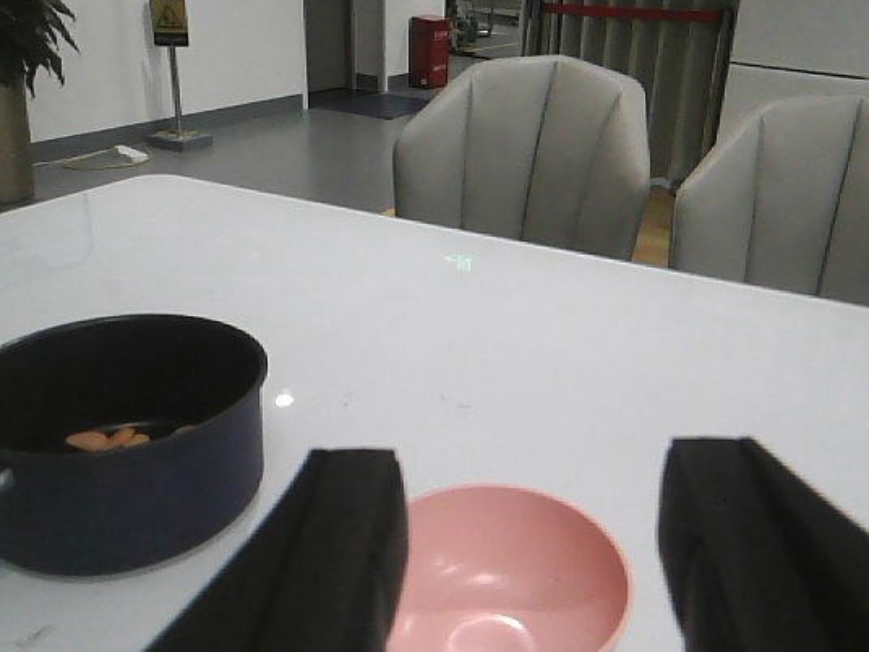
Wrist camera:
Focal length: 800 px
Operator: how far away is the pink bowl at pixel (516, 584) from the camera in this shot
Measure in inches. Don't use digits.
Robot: Seventeen inches.
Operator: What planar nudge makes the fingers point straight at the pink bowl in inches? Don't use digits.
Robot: Zero inches to the left, then nine inches down.
